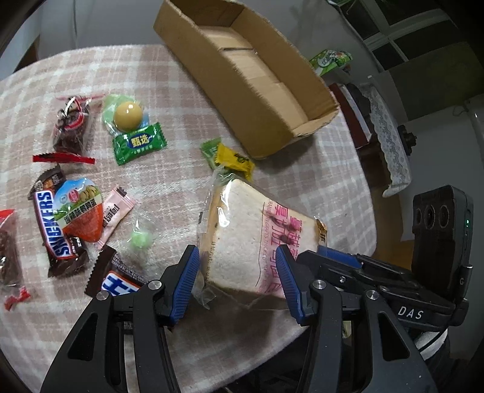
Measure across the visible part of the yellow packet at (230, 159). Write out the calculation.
Physical span ≈ 3.9 cm
Endpoints: (216, 152), (252, 171)
Span in the image = √((252 - 216)² + (171 - 152)²) = 41 px
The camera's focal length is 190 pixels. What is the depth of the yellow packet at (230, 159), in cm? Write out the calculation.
Depth = focal length × physical span / span in the image = 190 × 3.9 / 41 = 18.1 cm
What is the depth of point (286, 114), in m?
0.242
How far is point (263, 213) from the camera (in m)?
0.132
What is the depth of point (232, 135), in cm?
19.2
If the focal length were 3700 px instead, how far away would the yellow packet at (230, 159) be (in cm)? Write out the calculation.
Depth = focal length × physical span / span in the image = 3700 × 3.9 / 41 = 352.0 cm
